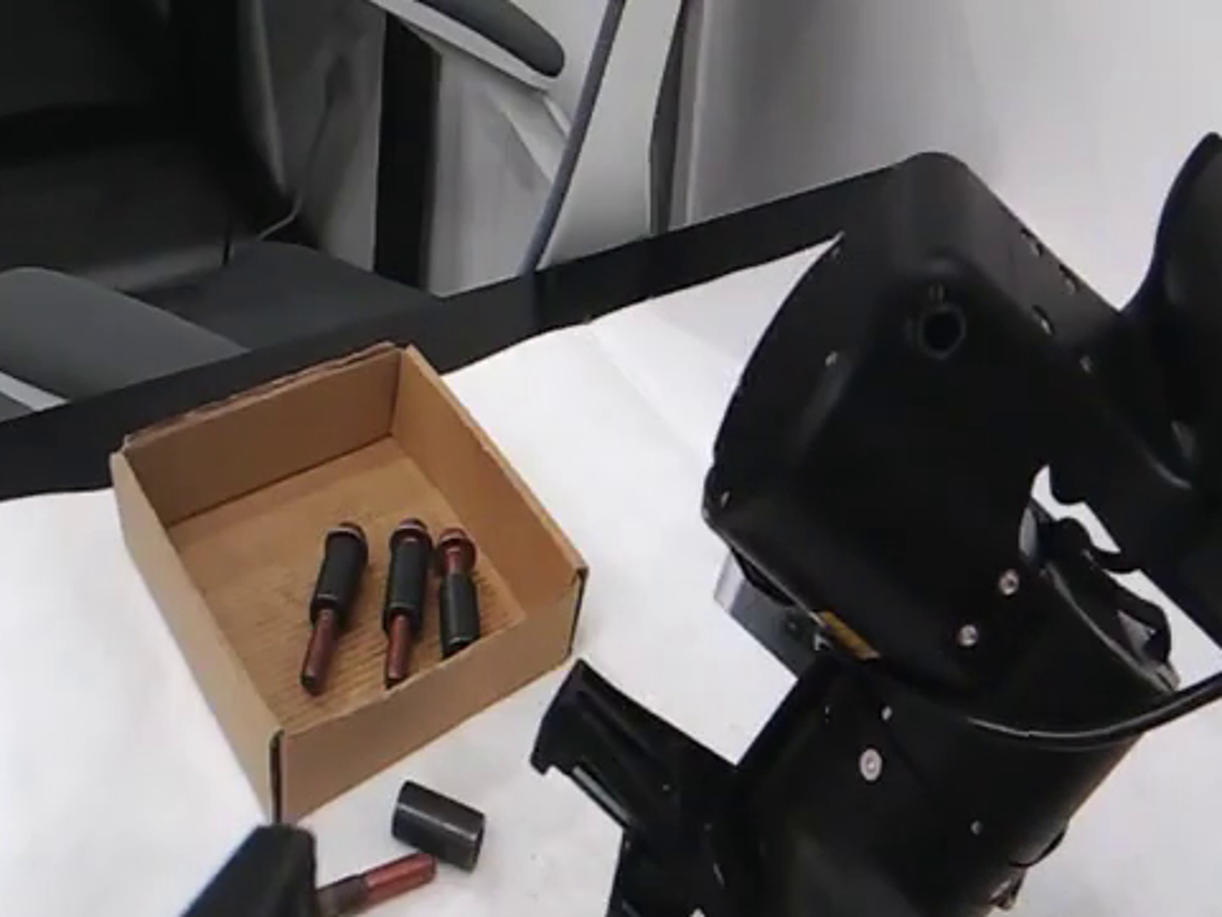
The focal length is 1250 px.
- Does the width of the cardboard box at (232,488) fall short of 200 mm? Answer yes or no.
- Yes.
- From the dark bolt at (341,572) to the cardboard box at (232,488): what is the 3D move in camera-relative left/right, up/down and forward/back? (Unit: mm)
- Left 54 mm, up 35 mm, forward 46 mm.
